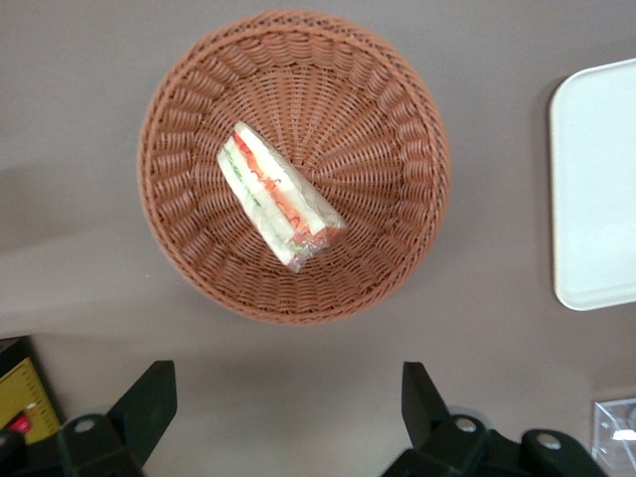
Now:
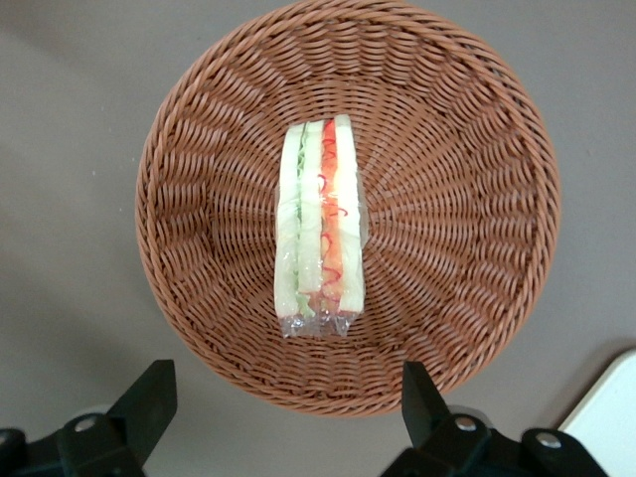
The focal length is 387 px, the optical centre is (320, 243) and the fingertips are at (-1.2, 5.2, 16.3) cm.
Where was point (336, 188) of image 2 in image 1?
[264, 171]
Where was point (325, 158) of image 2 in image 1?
[247, 158]
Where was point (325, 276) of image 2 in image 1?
[293, 224]
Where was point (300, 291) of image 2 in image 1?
[286, 242]
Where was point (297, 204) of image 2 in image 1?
[252, 198]
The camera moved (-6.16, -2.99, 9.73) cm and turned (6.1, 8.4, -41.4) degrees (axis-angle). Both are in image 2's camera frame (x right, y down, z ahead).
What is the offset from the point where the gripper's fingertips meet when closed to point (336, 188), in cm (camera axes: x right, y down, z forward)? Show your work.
Match in image 1: (264, 171)
Lens distortion: small
Without the rotation = (264, 171) rotated by (-6.1, -8.4, 41.4) degrees = (259, 170)
Disparity in x = 259 - 336 = -77 px
Pixels from centre = 259 - 320 = -61 px
Depth = (focal length · move right - pixels from centre · move ahead) / disparity = (387 · (-6.16) - (-61) · 9.73) / (-77) = (-2383.92 - (-593.53)) / (-77) = -1790.39 / (-77) = 23.3 cm
Right of the camera = (x - centre x) · depth / focal length = (336 - 320) · 23.3 / 387 = 1.0 cm
Down from the camera = (y - centre y) · depth / focal length = (188 - 243) · 23.3 / 387 = -3.3 cm
Offset = (right, down, depth) - fingertips = (1.0, -3.3, 23.3) - (-1.2, 5.2, 16.3) = (2.2, -8.5, 7.0) cm
Between the fingers? no
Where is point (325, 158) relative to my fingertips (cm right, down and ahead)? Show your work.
Match in image 1: (247, 158)
Lens distortion: small
Without the rotation = (247, 158) rotated by (-6.1, -8.4, 41.4) degrees = (255, 149)
Disparity in x = 255 - 325 = -70 px
Pixels from centre = 255 - 320 = -65 px
Depth = (focal length · move right - pixels from centre · move ahead) / disparity = (387 · (-6.16) - (-65) · 9.73) / (-70) = (-2383.92 - (-632.45)) / (-70) = -1751.47 / (-70) = 25.0 cm
Right of the camera = (x - centre x) · depth / focal length = (325 - 320) · 25.0 / 387 = 0.3 cm
Down from the camera = (y - centre y) · depth / focal length = (158 - 243) · 25.0 / 387 = -5.5 cm
Offset = (right, down, depth) - fingertips = (0.3, -5.5, 25.0) - (-1.2, 5.2, 16.3) = (1.5, -10.7, 8.7) cm
Between the fingers? no
